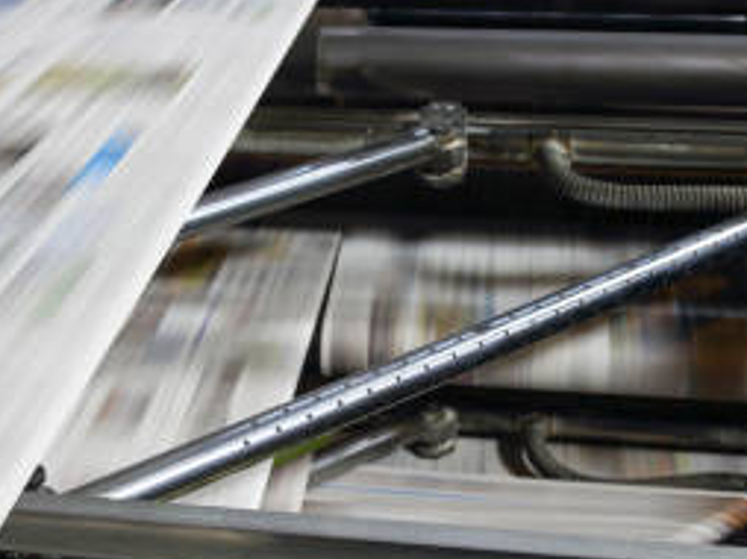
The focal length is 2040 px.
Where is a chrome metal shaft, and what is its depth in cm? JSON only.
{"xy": [339, 172], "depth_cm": 310.2}
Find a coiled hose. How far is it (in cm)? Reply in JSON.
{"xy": [710, 481], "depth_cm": 317.9}
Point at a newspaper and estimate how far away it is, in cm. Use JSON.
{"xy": [586, 354], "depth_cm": 326.6}
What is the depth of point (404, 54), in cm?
331.7
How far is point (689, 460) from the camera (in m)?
3.28
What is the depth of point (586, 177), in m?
3.45
